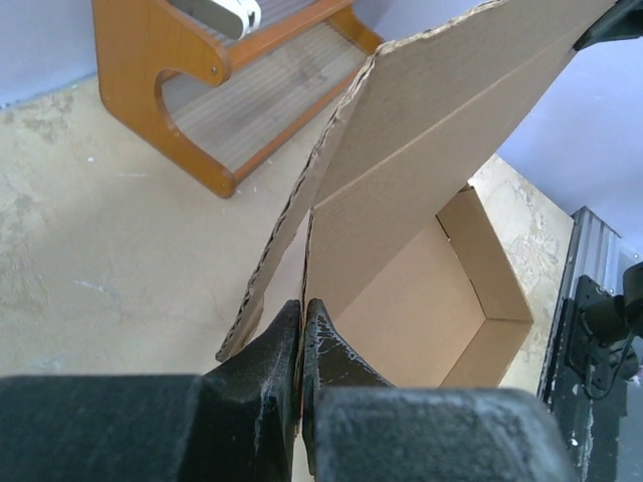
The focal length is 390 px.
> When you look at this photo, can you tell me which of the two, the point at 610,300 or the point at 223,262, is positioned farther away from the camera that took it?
the point at 610,300
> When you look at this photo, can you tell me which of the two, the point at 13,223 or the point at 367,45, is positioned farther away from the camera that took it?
the point at 367,45
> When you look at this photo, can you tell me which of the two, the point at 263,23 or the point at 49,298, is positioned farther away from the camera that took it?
the point at 263,23
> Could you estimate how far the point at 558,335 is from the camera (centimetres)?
around 58.8 cm
